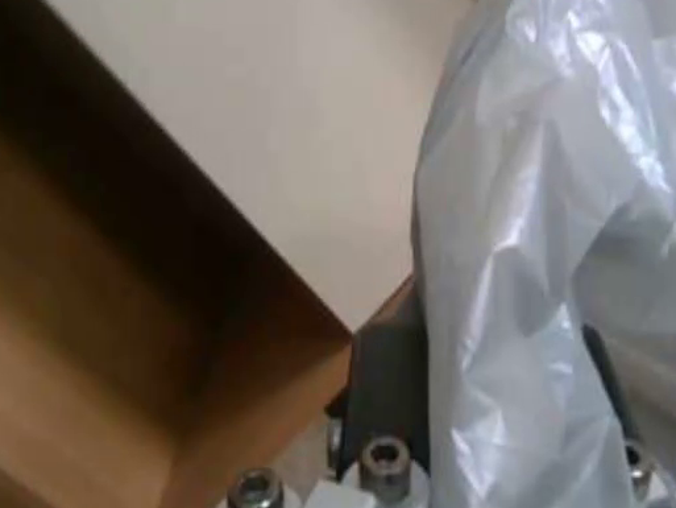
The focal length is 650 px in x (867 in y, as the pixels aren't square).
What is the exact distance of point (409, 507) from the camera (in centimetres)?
9.3

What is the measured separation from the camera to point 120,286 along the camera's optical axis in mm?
532

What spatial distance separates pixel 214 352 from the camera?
53.1cm

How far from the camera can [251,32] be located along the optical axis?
0.270 metres

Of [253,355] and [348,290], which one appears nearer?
[348,290]

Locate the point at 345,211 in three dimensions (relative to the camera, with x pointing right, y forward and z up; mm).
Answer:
(4, 300, 15)

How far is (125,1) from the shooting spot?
0.886ft

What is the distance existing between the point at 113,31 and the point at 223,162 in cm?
5.8

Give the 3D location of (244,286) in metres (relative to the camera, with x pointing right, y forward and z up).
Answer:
(-0.079, 0.560, -0.021)

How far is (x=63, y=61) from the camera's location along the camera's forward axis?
0.600 m

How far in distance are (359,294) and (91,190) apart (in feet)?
1.077

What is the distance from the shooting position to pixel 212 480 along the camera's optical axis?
1.285 feet

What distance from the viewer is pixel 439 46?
265 mm

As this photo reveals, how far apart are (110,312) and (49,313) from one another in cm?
4.9

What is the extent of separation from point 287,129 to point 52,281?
27.9 cm

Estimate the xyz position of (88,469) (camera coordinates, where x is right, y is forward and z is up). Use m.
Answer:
(-0.162, 0.433, -0.106)

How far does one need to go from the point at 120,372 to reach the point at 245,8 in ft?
0.953

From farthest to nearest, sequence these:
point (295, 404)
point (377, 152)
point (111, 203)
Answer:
point (111, 203) → point (295, 404) → point (377, 152)

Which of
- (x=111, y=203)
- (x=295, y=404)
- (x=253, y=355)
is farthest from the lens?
(x=111, y=203)

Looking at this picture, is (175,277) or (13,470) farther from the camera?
(175,277)

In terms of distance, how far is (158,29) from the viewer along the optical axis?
0.273 meters

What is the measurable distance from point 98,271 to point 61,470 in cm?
13.9
